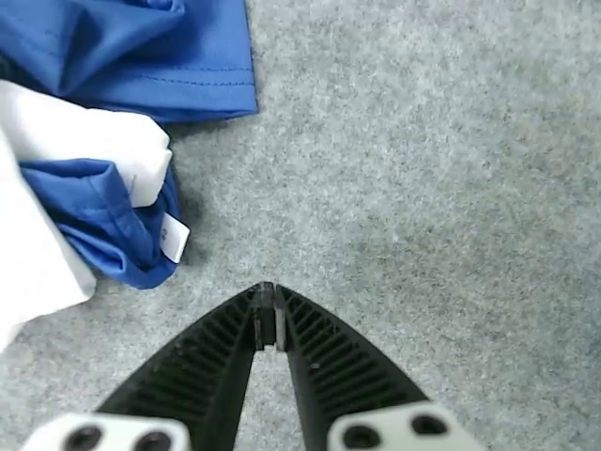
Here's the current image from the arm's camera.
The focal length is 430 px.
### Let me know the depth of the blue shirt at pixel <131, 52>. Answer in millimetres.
~155 mm

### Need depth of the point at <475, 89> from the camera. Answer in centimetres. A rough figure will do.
~17 cm

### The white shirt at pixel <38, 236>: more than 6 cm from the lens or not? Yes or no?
Yes

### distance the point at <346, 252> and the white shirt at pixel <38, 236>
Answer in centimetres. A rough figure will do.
~11 cm

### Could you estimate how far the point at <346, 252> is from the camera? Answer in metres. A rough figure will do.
~0.18 m

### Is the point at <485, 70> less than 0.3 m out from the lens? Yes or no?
Yes

